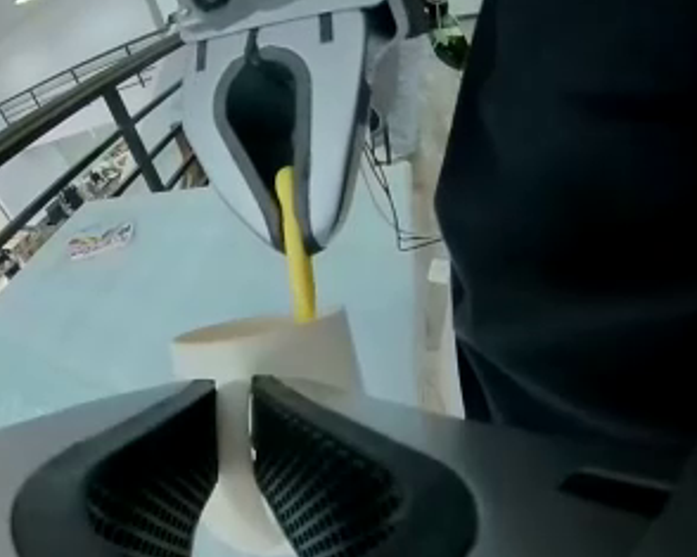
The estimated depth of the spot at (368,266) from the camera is 47 cm.
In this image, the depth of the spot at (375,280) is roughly 45 cm.
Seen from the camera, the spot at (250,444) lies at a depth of 11 cm.
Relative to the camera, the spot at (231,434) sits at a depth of 11 cm.
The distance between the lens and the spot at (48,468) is 5 cm.
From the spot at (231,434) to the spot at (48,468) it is 6 cm.
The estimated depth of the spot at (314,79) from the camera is 13 cm.
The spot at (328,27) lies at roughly 13 cm from the camera.
